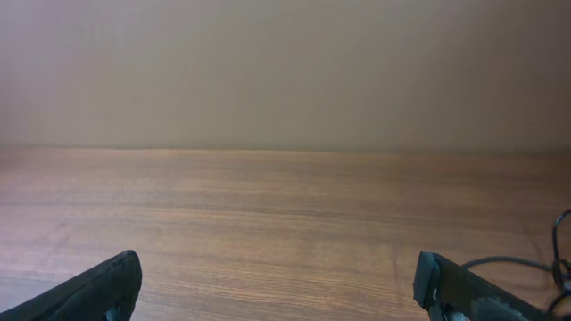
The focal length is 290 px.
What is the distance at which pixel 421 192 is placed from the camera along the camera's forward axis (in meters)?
0.47

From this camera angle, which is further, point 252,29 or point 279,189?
point 252,29

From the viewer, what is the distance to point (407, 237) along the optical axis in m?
0.37

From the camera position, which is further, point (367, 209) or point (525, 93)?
point (525, 93)

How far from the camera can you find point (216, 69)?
59.5 cm

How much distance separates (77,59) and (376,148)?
67.9cm

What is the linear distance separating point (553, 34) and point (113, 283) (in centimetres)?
69.6

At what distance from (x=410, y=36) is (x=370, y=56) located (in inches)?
2.98

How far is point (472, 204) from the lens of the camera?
1.408 ft

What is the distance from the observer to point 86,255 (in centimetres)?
37.3

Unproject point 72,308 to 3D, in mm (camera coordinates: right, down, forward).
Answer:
(-48, 34, 65)

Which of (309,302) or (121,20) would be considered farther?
(121,20)

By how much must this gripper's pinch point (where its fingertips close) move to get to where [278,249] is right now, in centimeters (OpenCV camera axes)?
(-0.5, 7.9, 27.2)

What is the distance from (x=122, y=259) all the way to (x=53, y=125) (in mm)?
827

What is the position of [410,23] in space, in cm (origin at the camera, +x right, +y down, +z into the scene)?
(22.8, -24.2, 51.0)

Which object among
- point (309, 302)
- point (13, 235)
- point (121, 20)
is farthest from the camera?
point (121, 20)

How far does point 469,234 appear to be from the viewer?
372mm

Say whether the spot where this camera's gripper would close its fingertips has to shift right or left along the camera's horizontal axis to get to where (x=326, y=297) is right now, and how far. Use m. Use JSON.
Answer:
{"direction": "right", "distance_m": 0.046}

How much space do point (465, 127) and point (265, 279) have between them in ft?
1.66

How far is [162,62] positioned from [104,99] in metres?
0.18

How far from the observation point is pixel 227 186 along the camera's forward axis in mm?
513

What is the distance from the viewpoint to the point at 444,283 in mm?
82

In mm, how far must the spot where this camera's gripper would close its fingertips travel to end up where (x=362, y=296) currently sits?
244

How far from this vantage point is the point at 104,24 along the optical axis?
0.58m

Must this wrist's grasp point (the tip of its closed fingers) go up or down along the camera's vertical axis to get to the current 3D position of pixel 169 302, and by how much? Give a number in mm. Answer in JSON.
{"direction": "down", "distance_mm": 116}

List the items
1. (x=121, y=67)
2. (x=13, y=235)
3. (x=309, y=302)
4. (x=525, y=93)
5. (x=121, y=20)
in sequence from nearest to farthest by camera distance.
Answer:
(x=309, y=302) → (x=13, y=235) → (x=525, y=93) → (x=121, y=20) → (x=121, y=67)

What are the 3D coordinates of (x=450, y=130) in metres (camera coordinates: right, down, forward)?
(0.341, -0.059, 0.586)
